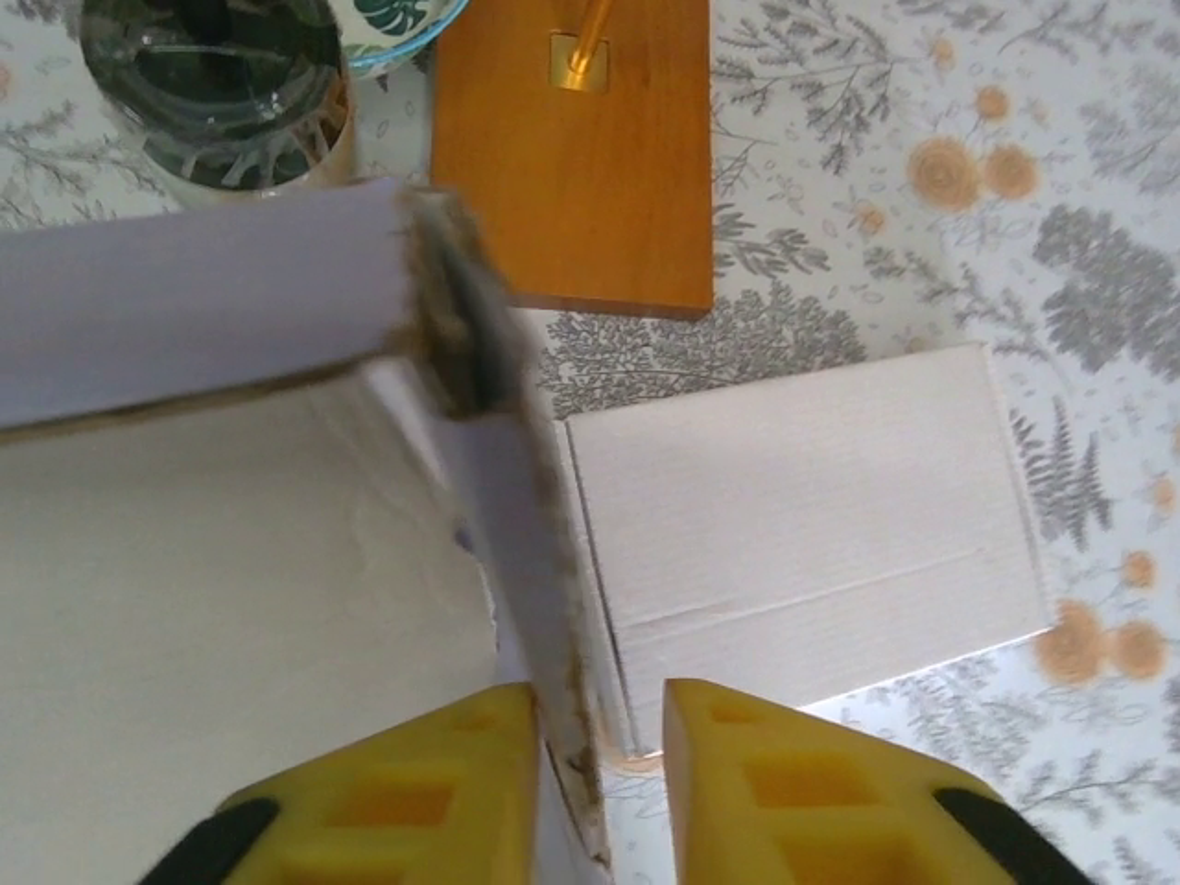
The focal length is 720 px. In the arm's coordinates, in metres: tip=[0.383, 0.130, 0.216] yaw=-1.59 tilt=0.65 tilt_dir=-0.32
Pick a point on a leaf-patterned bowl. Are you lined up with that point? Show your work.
Leaf-patterned bowl: at (382, 32)
Where the gripper would land, going straight down: (489, 621)
Offset right in the image ≈ -0.049 m
Offset up in the image ≈ 0.241 m
Image right, in the arm's axes = (cos(yaw), sin(yaw)) = (cos(-1.59), sin(-1.59)) = (-0.019, -1.000)
Image up, in the arm's axes = (-sin(yaw), cos(yaw)) = (1.000, -0.019)
Move = offset right × image right + offset up × image up = -0.049 × (-0.019, -1.000) + 0.241 × (1.000, -0.019) = (0.242, 0.044) m
Goal = tip + move = (0.383, 0.130) + (0.242, 0.044) = (0.625, 0.174) m
Length of the move = √(0.242² + 0.044²) = 0.246 m
Lined up (within 0.02 m)? 0.246 ≥ 0.02, so no
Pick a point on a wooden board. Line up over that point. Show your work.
Wooden board: at (587, 188)
Where the gripper would land, going straight down: (489, 621)
Offset right in the image ≈ 0.037 m
Offset up in the image ≈ 0.176 m
Image right, in the arm's axes = (cos(yaw), sin(yaw)) = (cos(-1.59), sin(-1.59)) = (-0.019, -1.000)
Image up, in the arm's axes = (-sin(yaw), cos(yaw)) = (1.000, -0.019)
Move = offset right × image right + offset up × image up = 0.037 × (-0.019, -1.000) + 0.176 × (1.000, -0.019) = (0.175, -0.040) m
Goal = tip + move = (0.383, 0.130) + (0.175, -0.040) = (0.558, 0.090) m
Length of the move = √(0.175² + (-0.040)²) = 0.180 m
Lined up to begin with (within 0.02 m)? 0.180 ≥ 0.02, so no
